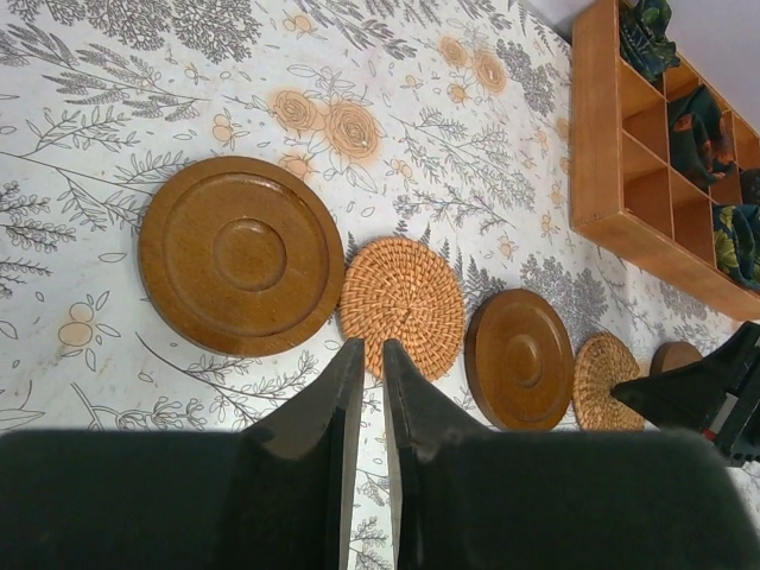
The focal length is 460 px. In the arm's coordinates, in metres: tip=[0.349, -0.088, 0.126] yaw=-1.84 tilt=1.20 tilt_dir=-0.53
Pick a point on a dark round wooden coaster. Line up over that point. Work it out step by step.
Dark round wooden coaster: pixel (241, 249)
Spot straight below the gripper: (253, 372)
Offset right in the picture ≈ -0.012 m
Offset up in the picture ≈ 0.064 m
Picture right, in the arm's axes = (cos(yaw), sin(yaw)) = (cos(-1.84), sin(-1.84)) = (-0.266, -0.964)
Picture up, in the arm's axes = (-sin(yaw), cos(yaw)) = (0.964, -0.266)
Move = offset right × picture right + offset up × picture up = -0.012 × (-0.266, -0.964) + 0.064 × (0.964, -0.266) = (0.065, -0.005) m
New position = tip + move = (0.349, -0.088) + (0.065, -0.005) = (0.414, -0.093) m
Length of the move = √(0.065² + (-0.005)²) = 0.065 m
Lined up already (within 0.02 m)? 0.065 ≥ 0.02, so no
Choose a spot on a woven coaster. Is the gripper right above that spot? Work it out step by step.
Woven coaster: pixel (401, 293)
Spot straight below the gripper: (253, 372)
Offset right in the picture ≈ 0.091 m
Offset up in the picture ≈ 0.053 m
Picture right, in the arm's axes = (cos(yaw), sin(yaw)) = (cos(-1.84), sin(-1.84)) = (-0.266, -0.964)
Picture up, in the arm's axes = (-sin(yaw), cos(yaw)) = (0.964, -0.266)
Move = offset right × picture right + offset up × picture up = 0.091 × (-0.266, -0.964) + 0.053 × (0.964, -0.266) = (0.027, -0.102) m
New position = tip + move = (0.349, -0.088) + (0.027, -0.102) = (0.376, -0.190) m
Length of the move = √(0.027² + (-0.102)²) = 0.106 m
Lined up (within 0.02 m)? 0.106 ≥ 0.02, so no
